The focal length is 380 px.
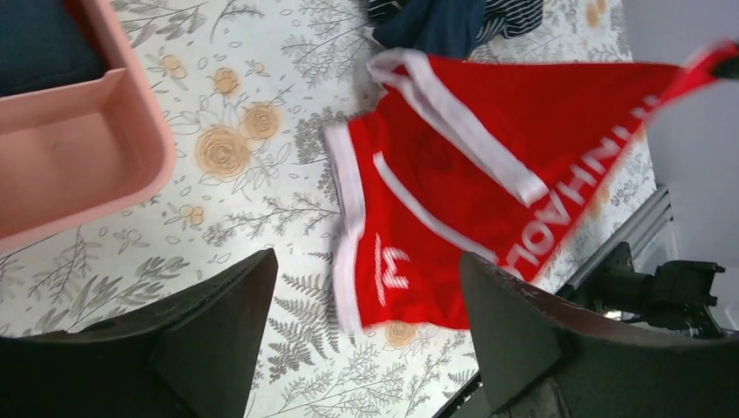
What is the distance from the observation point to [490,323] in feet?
0.36

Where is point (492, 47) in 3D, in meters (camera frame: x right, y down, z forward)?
(0.149, -0.204, 0.458)

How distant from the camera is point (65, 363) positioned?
0.159ft

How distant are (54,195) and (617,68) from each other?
36.7 centimetres

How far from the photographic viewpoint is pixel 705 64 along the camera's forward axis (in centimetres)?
21.4

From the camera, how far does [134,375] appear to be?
0.201 ft

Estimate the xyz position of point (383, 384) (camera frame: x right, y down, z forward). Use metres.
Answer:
(0.012, 0.170, 0.369)

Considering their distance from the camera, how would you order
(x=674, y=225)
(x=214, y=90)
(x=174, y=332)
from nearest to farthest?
(x=174, y=332) → (x=214, y=90) → (x=674, y=225)

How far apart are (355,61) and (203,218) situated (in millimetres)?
198

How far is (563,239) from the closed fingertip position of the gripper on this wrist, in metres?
0.16

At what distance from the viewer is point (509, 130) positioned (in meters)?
0.27

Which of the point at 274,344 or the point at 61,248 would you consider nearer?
the point at 61,248

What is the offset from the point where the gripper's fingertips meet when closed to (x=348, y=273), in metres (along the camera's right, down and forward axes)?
(-0.019, 0.036, 0.188)

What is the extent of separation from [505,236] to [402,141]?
0.416ft

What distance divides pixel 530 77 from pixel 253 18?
220mm

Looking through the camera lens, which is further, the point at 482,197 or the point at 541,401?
the point at 482,197

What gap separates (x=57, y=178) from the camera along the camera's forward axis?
231mm

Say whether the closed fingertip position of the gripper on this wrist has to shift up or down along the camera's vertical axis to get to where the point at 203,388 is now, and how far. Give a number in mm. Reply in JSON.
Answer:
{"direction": "down", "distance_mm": 22}

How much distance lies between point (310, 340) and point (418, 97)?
0.23 m

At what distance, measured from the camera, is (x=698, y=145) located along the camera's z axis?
2.208ft

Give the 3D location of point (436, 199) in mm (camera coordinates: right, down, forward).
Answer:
(56, -11, 324)

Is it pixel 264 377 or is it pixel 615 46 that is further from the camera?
pixel 615 46

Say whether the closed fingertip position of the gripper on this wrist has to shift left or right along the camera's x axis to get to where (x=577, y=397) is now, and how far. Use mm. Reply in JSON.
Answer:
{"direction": "right", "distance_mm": 38}

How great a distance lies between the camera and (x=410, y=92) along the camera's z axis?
30.7 cm

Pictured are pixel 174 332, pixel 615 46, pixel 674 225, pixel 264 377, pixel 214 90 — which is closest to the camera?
pixel 174 332

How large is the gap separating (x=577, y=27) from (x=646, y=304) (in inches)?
16.50

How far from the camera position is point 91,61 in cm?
20.0
